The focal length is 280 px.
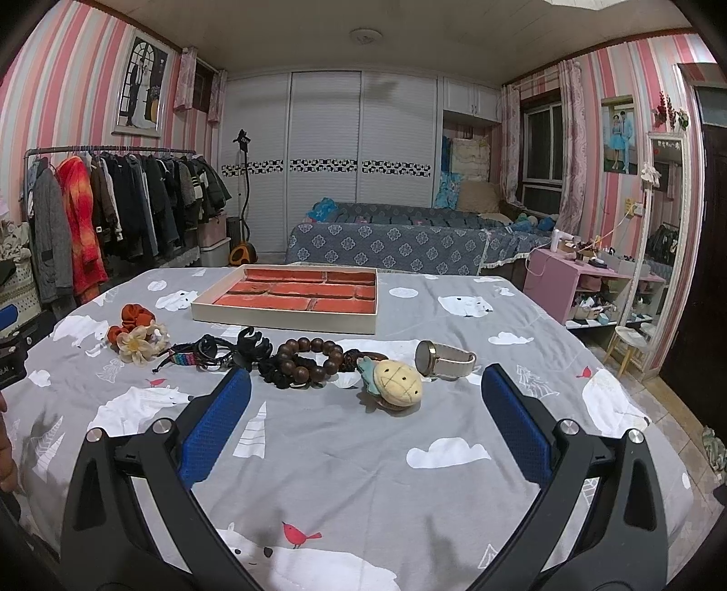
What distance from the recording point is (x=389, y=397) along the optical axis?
262 mm

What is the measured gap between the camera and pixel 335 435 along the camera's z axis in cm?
24.3

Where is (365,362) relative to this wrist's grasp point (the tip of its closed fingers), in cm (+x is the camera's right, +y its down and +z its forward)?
(0.2, 4.6, 18.1)

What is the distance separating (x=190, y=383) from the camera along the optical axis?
0.290 m

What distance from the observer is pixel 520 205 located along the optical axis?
3.055 meters

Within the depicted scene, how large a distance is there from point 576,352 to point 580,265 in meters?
1.490

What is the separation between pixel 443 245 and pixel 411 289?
1.225 meters

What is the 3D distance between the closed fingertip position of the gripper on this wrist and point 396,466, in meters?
0.145

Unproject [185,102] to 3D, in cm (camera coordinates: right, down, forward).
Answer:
(-184.5, -193.6, 198.2)

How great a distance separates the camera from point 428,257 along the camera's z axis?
1748mm

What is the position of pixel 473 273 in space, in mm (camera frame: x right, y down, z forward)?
(746, -104, 1793)

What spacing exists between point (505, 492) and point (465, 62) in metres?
3.947

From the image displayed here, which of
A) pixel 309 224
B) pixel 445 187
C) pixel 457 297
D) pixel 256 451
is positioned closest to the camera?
pixel 256 451

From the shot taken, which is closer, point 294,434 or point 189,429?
point 189,429

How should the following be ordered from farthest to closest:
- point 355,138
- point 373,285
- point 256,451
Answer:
point 355,138 → point 373,285 → point 256,451

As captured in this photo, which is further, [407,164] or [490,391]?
[407,164]

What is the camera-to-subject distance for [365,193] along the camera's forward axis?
3.528 metres

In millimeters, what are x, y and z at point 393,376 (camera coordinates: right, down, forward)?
(30, 87, 273)

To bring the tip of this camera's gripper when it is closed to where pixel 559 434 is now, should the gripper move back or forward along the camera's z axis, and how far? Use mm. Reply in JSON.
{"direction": "back", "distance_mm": 72}

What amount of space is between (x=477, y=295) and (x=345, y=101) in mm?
3518

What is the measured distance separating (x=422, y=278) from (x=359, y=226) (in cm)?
108.1

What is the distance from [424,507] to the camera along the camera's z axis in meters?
0.168

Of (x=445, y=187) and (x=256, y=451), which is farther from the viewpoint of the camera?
(x=445, y=187)

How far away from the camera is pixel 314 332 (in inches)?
17.16

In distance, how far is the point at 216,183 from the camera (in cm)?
235.6

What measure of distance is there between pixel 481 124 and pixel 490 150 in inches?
16.12

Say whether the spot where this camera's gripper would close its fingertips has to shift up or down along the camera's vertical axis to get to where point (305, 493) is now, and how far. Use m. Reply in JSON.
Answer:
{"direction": "down", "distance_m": 0.128}
